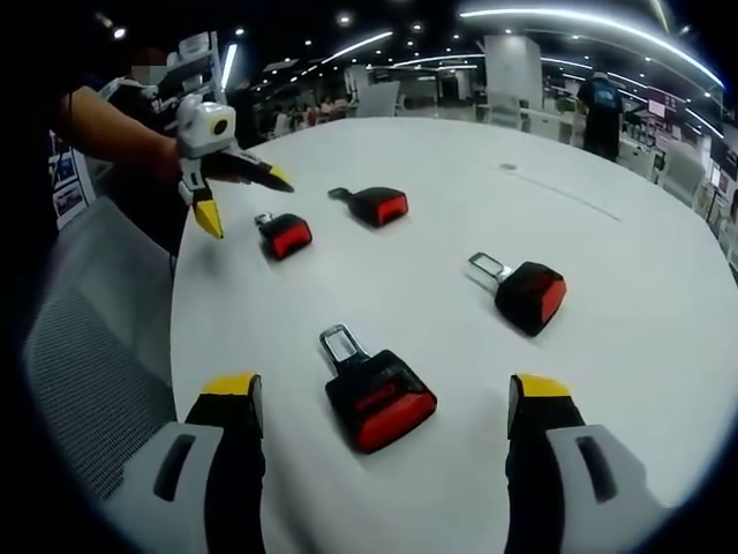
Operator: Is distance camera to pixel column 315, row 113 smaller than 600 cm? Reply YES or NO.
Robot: YES.
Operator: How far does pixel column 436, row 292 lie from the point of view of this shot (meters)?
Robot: Close to 0.197 m.
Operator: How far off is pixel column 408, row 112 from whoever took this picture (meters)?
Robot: 4.676 m.
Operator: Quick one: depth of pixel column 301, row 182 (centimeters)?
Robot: It's roughly 48.7 cm from the lens.
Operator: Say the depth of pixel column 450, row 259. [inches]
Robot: Maybe 8.9 in.
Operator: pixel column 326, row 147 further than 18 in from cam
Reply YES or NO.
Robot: YES.
